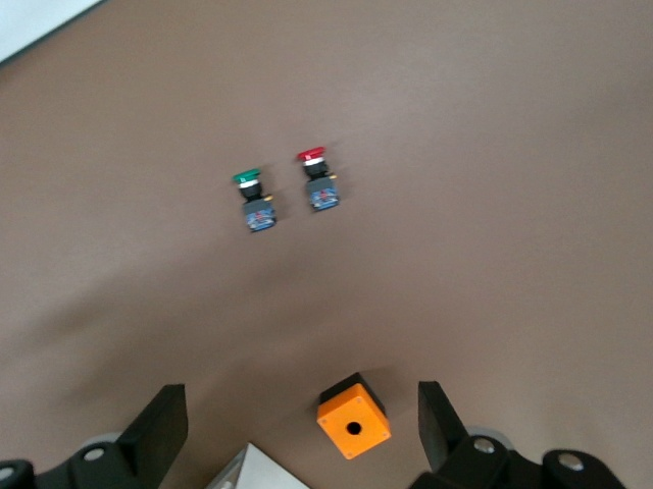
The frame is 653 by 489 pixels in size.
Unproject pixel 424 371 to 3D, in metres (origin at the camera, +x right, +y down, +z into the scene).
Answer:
(0.144, 0.188, 0.591)

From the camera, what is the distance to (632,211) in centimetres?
52.8

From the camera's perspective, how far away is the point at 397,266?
55.6cm

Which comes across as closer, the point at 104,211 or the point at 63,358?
the point at 104,211

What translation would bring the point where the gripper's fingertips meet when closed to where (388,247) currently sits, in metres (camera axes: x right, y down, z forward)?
(0.093, -0.058, 0.386)

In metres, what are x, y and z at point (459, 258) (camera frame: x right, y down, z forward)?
(0.182, 0.017, 0.550)

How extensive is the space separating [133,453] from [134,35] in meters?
0.539

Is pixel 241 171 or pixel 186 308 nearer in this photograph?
pixel 241 171

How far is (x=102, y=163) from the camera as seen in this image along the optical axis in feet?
1.755

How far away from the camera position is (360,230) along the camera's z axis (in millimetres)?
546

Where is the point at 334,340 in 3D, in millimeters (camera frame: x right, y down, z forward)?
(8, 140, 584)

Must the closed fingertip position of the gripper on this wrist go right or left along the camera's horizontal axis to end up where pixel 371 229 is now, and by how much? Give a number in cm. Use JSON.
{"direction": "right", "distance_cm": 7.0}

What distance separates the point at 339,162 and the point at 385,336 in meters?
0.260

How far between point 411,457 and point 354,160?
47.5 cm

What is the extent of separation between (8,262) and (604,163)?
843 mm

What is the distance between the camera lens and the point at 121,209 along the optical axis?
54.8 cm

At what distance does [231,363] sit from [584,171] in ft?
1.854

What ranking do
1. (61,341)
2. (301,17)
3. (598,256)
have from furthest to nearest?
(61,341) > (598,256) > (301,17)

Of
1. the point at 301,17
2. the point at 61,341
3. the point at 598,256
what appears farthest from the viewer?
the point at 61,341

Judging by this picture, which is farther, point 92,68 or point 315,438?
point 315,438

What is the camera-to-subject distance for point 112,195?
0.544 m

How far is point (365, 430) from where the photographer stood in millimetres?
545

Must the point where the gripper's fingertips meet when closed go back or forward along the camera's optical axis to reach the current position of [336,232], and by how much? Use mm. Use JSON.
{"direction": "forward", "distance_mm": 384}

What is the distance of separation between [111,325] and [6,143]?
0.947 feet

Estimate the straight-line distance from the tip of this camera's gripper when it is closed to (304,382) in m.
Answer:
0.462

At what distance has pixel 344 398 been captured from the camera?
1.799ft

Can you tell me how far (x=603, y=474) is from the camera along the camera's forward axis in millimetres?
89
